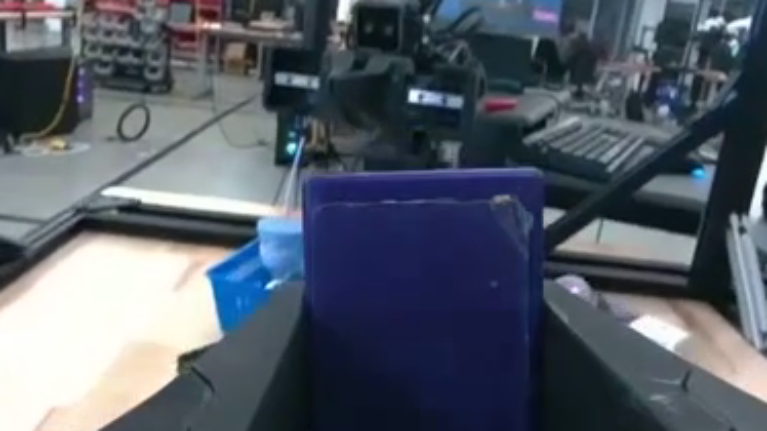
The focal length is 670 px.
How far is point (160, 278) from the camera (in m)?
0.665
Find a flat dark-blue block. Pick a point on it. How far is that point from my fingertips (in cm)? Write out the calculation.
Where the fingertips would meet: pixel (422, 309), depth ≈ 11.0 cm
Flat dark-blue block: pixel (421, 356), depth ≈ 9.0 cm
Forward = object depth − fingertip depth = 9.0 − 11.0 = -2.0 cm
Right of the fingertips ≈ -0.2 cm
Down from the fingertips ≈ 0.3 cm
Straight-line distance = √(forward² + right² + down²) = √((-2.0)² + (-0.2)² + 0.3²) = 2.0 cm
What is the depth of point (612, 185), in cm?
74.0
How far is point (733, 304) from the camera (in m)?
0.732
